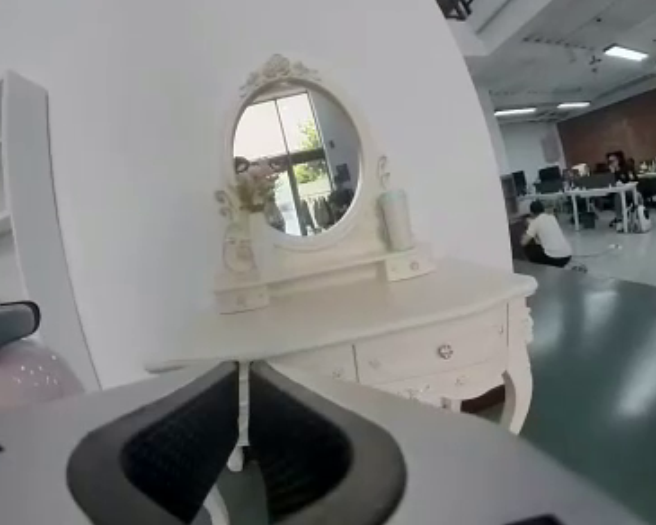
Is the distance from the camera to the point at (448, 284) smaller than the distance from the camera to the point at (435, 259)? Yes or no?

yes

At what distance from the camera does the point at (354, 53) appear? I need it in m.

0.879 m

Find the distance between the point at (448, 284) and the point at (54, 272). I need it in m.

1.414 m

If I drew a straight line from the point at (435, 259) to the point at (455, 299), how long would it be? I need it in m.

0.400 m

